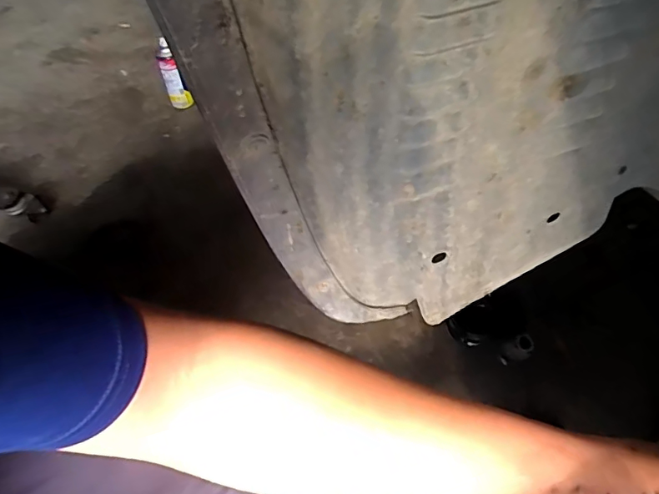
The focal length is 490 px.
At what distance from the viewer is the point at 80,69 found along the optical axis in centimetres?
142.0

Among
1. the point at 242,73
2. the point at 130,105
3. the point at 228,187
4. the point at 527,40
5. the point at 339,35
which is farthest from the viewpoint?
the point at 130,105

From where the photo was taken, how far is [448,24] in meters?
0.218

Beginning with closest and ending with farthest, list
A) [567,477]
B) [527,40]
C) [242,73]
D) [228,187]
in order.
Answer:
[242,73], [527,40], [567,477], [228,187]

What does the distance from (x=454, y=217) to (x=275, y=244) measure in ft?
0.442

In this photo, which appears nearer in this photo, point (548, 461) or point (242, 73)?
point (242, 73)

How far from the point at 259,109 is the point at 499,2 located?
12.2 cm

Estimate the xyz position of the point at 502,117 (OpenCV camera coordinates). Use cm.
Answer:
(10.0, -7.5, 28.6)

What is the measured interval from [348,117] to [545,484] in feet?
0.858

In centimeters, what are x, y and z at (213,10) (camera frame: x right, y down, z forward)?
(-3.2, -6.6, 13.8)

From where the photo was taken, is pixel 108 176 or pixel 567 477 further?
pixel 108 176

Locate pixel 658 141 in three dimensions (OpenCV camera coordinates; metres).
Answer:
(0.234, -0.075, 0.351)

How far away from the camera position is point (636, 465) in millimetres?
308

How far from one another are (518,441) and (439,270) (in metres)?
0.124

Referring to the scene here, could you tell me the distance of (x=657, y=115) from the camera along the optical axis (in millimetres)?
334

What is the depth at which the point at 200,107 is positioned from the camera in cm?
16.9

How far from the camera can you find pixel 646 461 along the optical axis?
12.17 inches

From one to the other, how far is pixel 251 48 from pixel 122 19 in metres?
1.666

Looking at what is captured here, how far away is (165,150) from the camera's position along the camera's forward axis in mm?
1181

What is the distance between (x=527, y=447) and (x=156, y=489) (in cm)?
25.6

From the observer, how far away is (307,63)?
202mm

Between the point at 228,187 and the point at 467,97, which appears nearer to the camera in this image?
the point at 467,97

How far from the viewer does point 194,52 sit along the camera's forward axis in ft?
0.482
